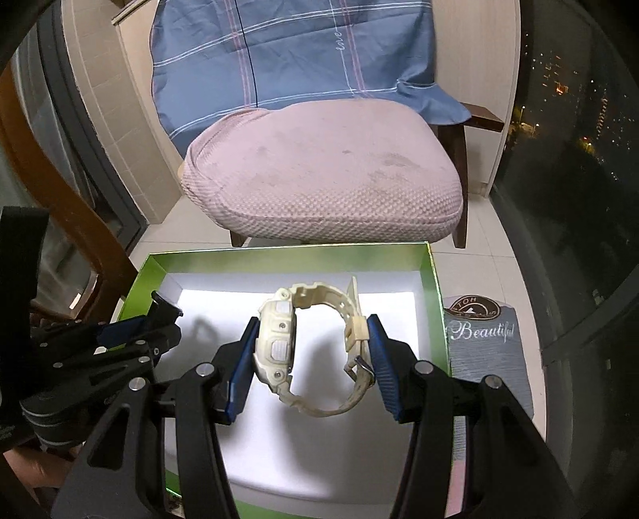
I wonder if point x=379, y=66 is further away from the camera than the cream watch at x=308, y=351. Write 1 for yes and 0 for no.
1

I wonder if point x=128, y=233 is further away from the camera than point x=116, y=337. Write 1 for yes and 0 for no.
1

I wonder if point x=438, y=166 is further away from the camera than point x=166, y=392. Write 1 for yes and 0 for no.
1

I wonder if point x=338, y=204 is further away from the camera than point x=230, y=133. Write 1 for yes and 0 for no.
0

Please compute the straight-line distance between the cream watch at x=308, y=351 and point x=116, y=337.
16.4 cm.

